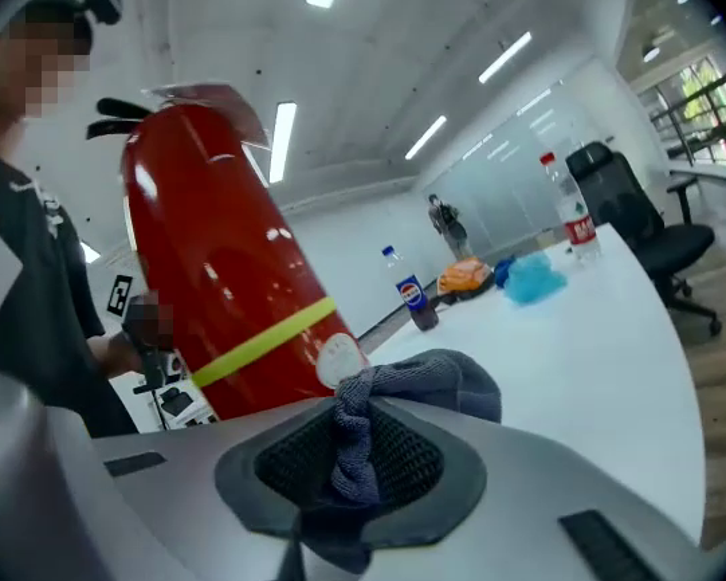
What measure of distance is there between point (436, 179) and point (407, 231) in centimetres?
159.7

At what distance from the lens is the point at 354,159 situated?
4.38m

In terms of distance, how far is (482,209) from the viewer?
13.724 feet

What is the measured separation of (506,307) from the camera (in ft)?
1.26

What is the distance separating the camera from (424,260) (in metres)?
5.01

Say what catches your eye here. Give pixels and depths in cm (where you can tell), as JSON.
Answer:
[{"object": "red cylinder", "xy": [211, 291]}, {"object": "bunched grey-blue cloth", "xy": [427, 380], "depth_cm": 10.0}]

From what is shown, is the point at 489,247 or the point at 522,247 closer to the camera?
the point at 522,247

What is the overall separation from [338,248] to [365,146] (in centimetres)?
250.1

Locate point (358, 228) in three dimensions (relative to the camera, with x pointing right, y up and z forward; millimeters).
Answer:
(-85, 1373, 4408)

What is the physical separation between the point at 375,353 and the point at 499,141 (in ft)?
16.48

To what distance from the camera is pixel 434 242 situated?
527.0 centimetres

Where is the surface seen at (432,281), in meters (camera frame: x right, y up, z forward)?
(1.765, 0.244, 5.001)

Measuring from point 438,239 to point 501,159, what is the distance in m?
2.52

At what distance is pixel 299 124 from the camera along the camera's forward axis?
2.67m

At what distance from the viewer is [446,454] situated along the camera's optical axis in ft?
0.17

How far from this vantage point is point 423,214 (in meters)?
5.31

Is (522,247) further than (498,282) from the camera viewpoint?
Yes

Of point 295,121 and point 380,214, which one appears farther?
point 380,214
